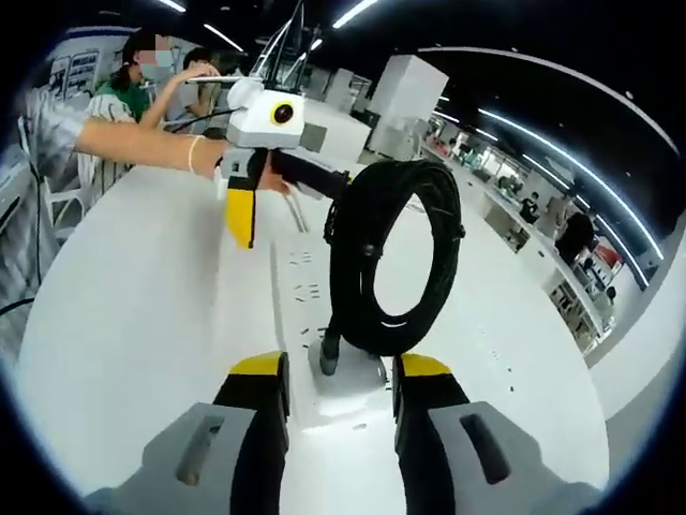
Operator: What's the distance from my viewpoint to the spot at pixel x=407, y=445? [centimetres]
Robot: approximately 5.7 cm
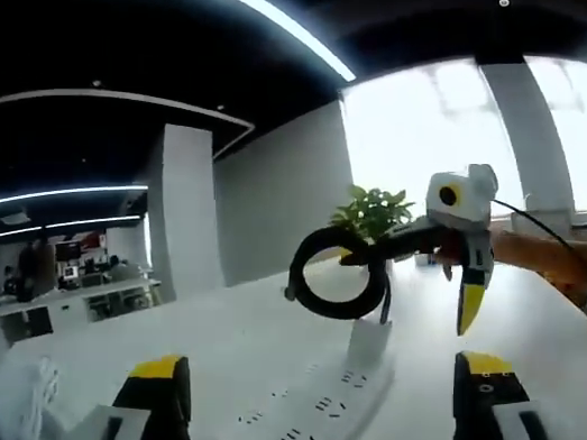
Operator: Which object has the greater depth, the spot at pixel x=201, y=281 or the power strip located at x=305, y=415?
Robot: the spot at pixel x=201, y=281
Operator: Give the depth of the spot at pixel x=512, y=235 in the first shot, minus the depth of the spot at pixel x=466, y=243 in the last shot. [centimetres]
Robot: 213.0 cm
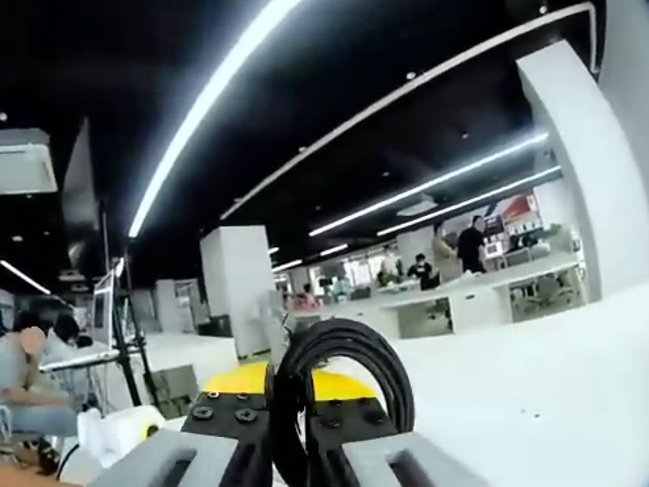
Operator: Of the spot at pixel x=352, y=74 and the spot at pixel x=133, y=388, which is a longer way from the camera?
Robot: the spot at pixel x=352, y=74
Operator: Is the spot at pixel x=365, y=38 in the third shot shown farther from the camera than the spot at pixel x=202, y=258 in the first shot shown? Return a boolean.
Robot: true
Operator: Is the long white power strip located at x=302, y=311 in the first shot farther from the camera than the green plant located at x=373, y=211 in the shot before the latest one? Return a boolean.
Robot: false
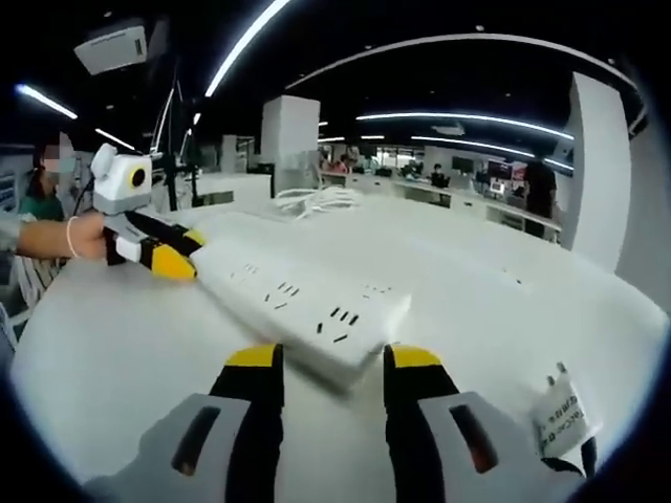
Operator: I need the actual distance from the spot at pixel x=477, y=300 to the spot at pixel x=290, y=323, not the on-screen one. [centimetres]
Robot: approximately 18.8 cm
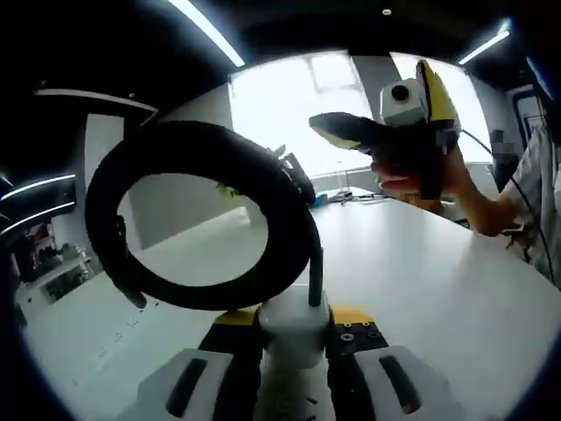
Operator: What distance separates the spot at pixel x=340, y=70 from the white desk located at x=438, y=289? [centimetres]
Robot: approximately 260.5 cm
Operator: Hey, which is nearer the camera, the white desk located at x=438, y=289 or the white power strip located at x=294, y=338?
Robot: the white power strip
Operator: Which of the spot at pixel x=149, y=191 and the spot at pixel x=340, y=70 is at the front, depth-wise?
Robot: the spot at pixel x=340, y=70
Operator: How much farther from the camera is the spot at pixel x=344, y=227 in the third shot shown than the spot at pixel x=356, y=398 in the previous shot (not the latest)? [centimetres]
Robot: 513.9 cm
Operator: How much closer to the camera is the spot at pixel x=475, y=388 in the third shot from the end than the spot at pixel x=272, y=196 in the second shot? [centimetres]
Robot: 274.2 cm
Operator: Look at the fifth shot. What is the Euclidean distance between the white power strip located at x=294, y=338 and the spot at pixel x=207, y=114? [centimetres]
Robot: approximately 277.9 cm
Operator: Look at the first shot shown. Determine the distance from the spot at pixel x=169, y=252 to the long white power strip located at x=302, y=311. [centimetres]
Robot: approximately 17.0 cm
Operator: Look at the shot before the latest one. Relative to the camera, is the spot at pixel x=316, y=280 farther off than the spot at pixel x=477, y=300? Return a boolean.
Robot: false
